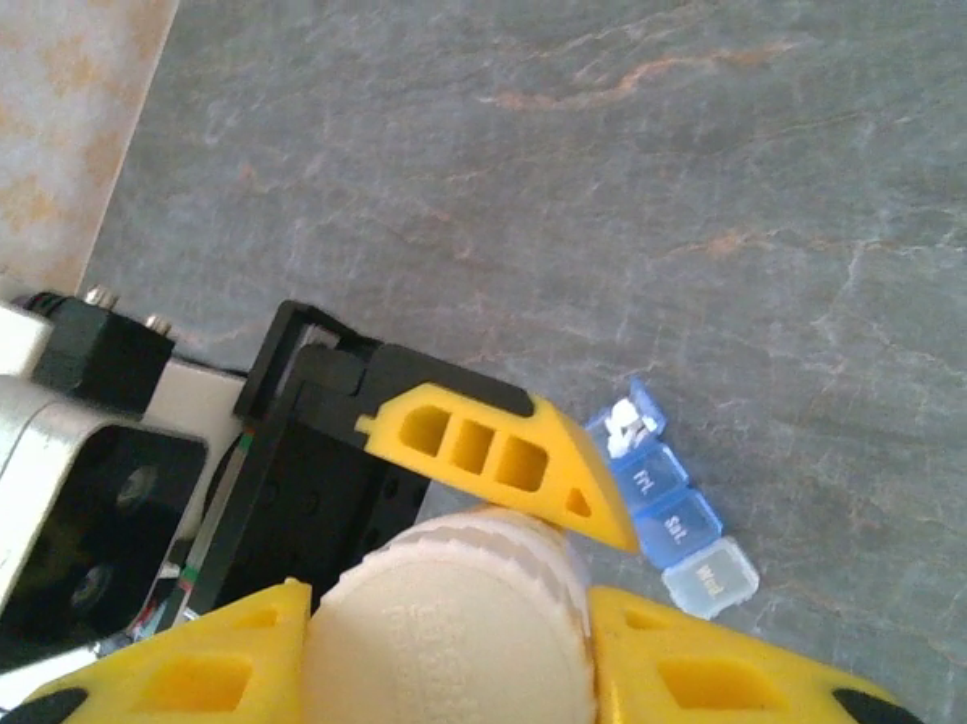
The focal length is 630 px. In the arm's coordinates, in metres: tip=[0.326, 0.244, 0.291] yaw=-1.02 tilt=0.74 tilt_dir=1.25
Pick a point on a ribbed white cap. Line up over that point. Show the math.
Ribbed white cap: at (450, 639)
Going straight down, the gripper lands at: (458, 620)
Gap right in the image: about 0.006 m
Gap up in the image: about 0.002 m
Image right, in the arm's axes = (cos(yaw), sin(yaw)) = (cos(-1.02), sin(-1.02)) = (0.523, -0.852)
Image up, in the arm's axes = (-sin(yaw), cos(yaw)) = (0.852, 0.523)
Move = gap right * image right + gap up * image up = 0.006 * (0.523, -0.852) + 0.002 * (0.852, 0.523) = (0.005, -0.004) m
New position = tip + move = (0.326, 0.244) + (0.005, -0.004) = (0.331, 0.240) m
Length of the move = sqrt(0.005^2 + (-0.004)^2) = 0.006 m
Lined up already (within 0.02 m)? 0.006 < 0.02, so yes
